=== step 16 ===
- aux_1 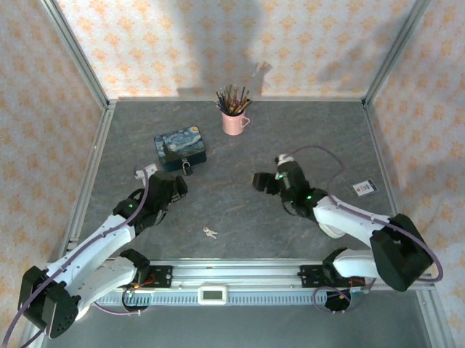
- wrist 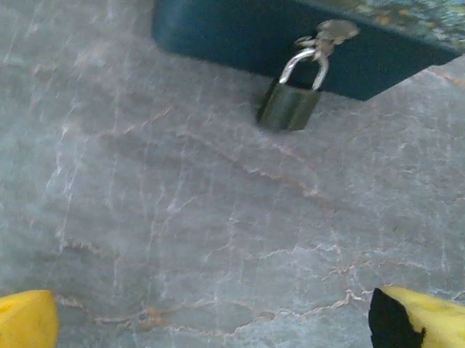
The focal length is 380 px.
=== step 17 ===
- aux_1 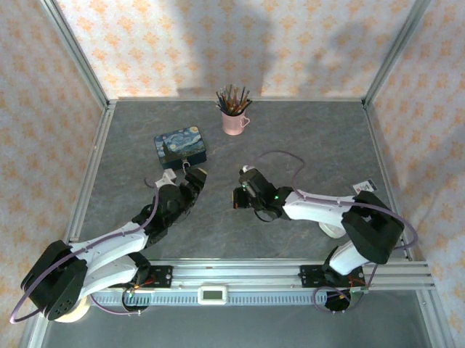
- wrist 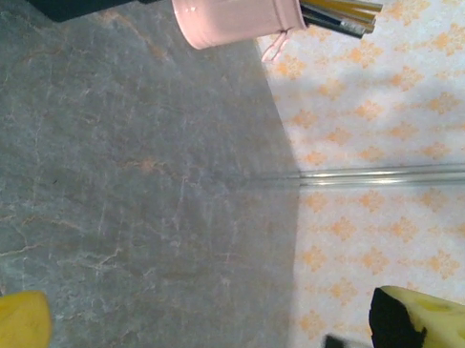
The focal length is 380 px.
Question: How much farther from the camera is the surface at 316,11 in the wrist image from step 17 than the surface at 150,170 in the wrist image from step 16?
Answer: 0.128 m

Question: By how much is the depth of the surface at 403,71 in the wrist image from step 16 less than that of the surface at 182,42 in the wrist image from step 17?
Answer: 0.125 m

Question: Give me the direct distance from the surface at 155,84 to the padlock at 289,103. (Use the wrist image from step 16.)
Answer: around 0.079 m

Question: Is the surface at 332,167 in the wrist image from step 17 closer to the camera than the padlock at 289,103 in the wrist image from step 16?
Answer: no

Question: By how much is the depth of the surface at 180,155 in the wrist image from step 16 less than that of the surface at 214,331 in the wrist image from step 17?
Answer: 0.195 m

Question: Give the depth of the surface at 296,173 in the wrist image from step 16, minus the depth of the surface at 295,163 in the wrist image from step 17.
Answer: -0.619 m

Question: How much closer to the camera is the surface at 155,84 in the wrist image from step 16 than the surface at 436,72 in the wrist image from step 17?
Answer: 0.433 m

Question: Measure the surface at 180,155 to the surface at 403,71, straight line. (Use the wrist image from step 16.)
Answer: around 0.147 m

